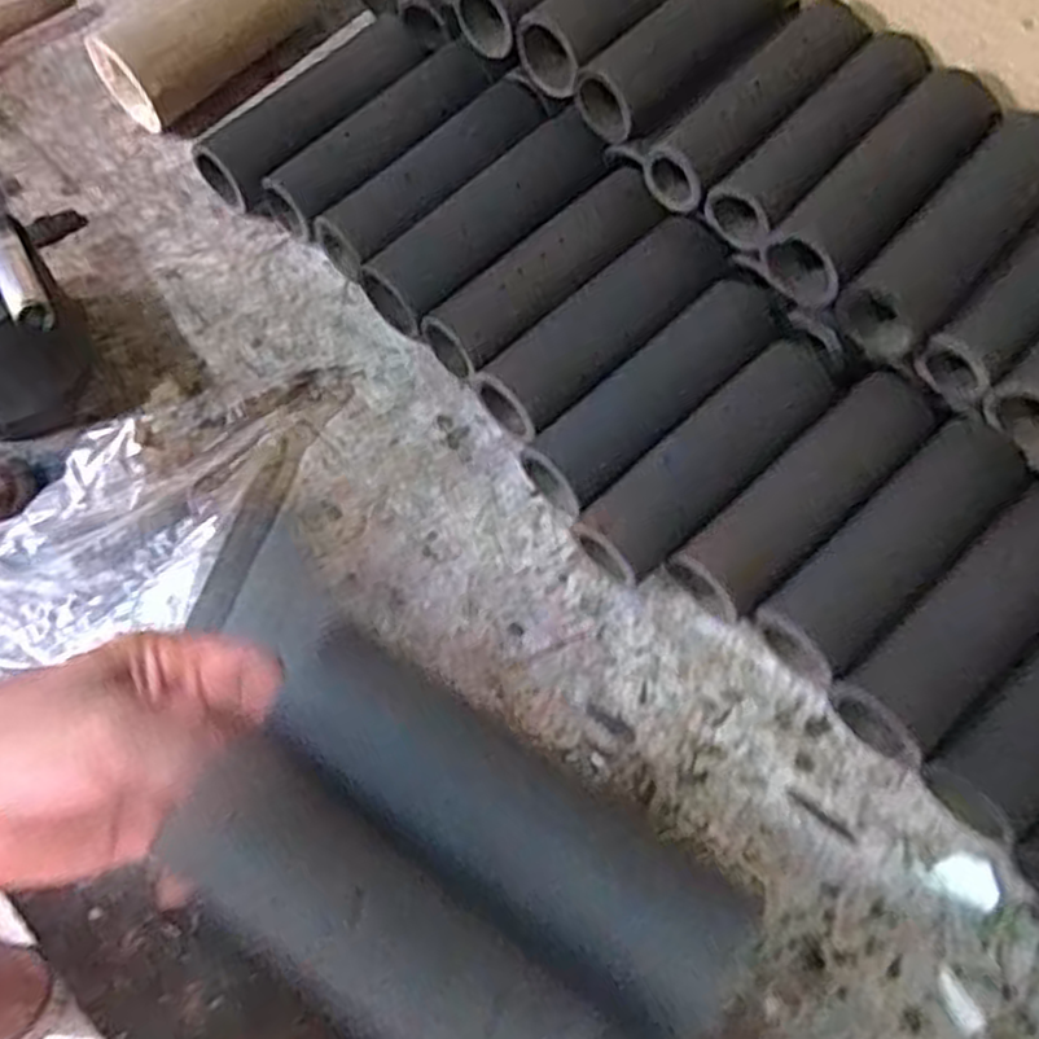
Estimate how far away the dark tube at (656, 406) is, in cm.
59.3
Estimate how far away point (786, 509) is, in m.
0.54
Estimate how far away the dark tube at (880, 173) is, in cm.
60.1
